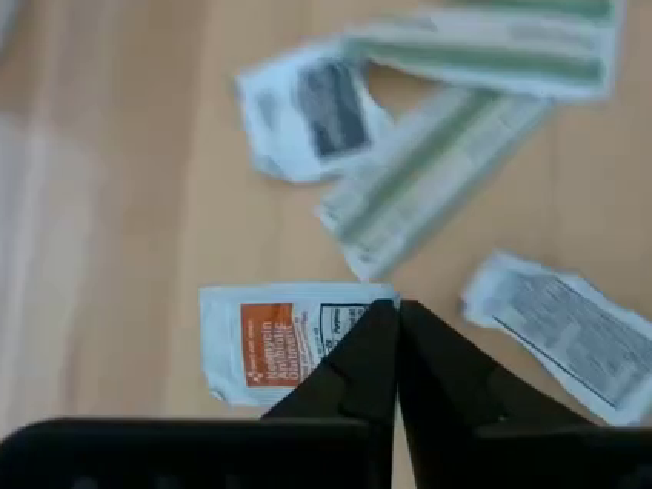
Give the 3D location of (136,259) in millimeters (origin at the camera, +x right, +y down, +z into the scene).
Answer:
(-78, 6, 208)

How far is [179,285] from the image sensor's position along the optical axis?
0.20 m

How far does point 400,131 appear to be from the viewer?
168 mm

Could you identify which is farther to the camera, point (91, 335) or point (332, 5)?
point (91, 335)

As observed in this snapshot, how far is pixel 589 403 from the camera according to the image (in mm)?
139

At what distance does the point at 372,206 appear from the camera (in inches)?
6.68

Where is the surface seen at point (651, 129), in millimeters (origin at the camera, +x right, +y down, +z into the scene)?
(95, -33, 140)

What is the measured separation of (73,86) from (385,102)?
0.15 metres

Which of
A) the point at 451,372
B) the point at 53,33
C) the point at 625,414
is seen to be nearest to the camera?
the point at 451,372

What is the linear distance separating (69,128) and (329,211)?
13.6 centimetres

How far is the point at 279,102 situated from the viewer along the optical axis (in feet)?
0.61

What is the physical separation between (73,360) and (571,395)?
0.636 ft

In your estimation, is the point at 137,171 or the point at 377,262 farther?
the point at 137,171

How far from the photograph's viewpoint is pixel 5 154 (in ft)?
0.81

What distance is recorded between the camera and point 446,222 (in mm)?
160

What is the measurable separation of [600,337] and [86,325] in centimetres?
19.6

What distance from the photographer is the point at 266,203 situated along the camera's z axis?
18.7 cm

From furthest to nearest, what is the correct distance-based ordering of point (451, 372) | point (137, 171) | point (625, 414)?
point (137, 171)
point (625, 414)
point (451, 372)

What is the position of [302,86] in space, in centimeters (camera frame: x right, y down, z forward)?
(-0.9, -5.8, 18.3)

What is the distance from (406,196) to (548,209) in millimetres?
44

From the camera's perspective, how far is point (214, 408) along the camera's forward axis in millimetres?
187

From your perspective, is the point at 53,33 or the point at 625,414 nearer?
the point at 625,414

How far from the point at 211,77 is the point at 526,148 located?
12.5cm
